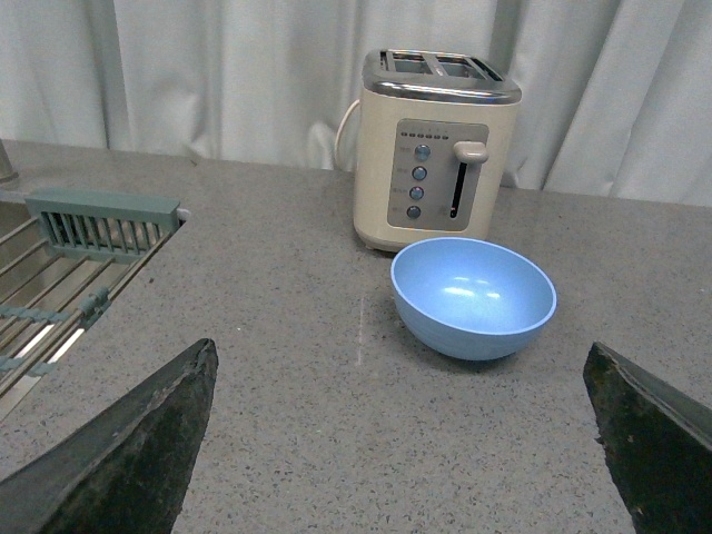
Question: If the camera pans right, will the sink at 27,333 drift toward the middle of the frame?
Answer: no

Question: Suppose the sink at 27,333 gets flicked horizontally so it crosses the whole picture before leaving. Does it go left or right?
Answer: right

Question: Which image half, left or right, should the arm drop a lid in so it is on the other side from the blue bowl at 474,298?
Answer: left

